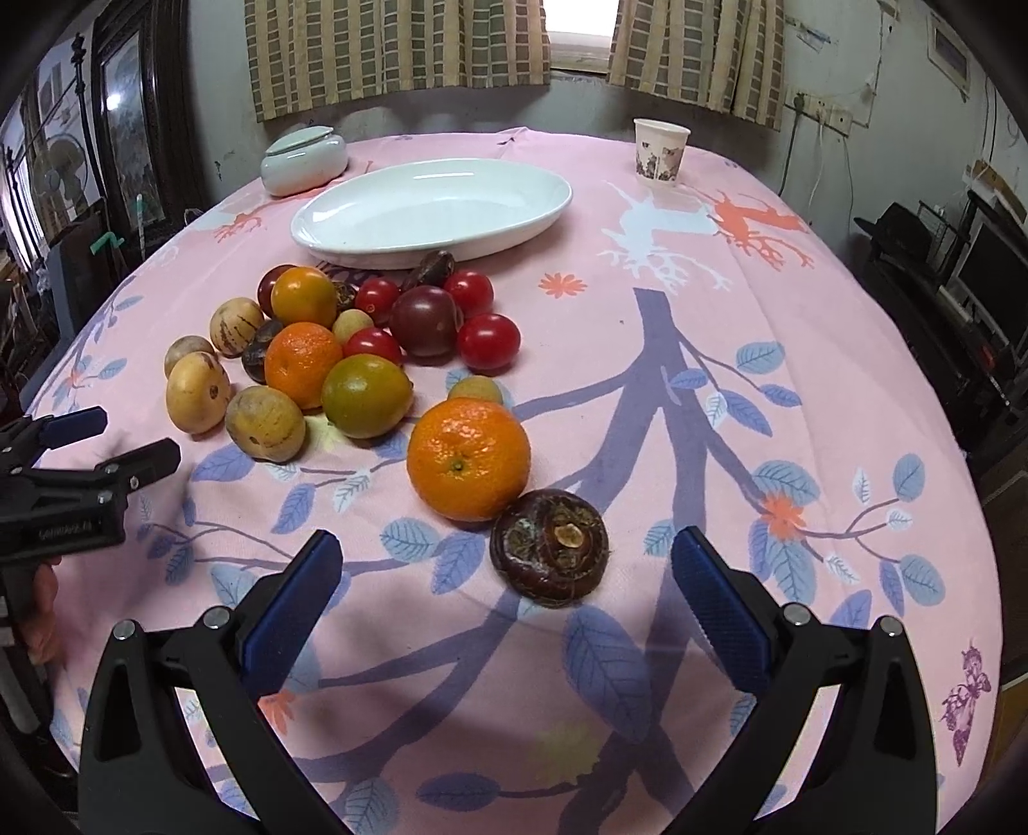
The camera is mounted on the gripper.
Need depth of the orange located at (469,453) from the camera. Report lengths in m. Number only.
0.132
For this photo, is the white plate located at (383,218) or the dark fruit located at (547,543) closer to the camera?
dark fruit
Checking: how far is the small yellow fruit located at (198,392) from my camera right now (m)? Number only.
0.164
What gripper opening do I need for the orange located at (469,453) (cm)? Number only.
4.3
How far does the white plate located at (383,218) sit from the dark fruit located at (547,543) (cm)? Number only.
34.5
